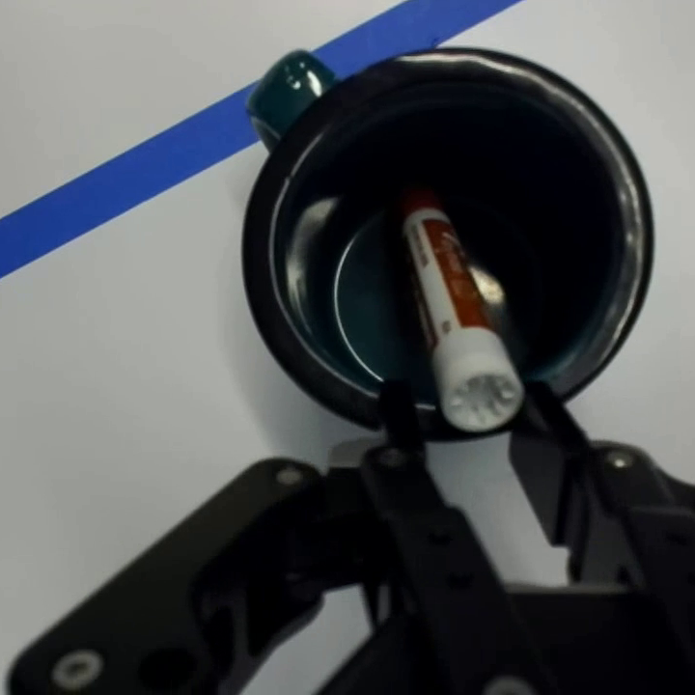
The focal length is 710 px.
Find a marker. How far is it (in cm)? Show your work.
Position in the image: (452, 279)
Endpoints: (419, 320), (489, 301)
Span in pixels = √((489 - 419)² + (320 - 301)²) = 73 px
True span ≈ 1.8 cm
Depth = focal length · true span / span in pixels = 710 · 1.8 / 73 = 17.5 cm
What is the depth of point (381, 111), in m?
0.189
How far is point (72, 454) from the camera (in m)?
0.280
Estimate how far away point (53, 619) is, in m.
0.273
